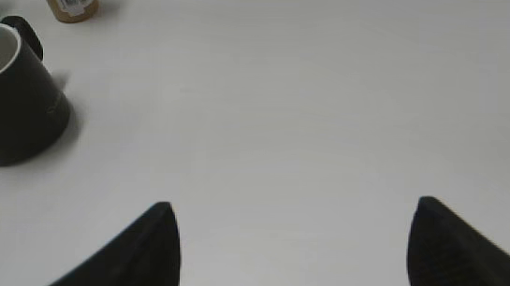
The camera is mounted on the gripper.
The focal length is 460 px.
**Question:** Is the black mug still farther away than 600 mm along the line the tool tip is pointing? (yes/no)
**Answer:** No

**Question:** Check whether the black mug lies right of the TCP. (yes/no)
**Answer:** No

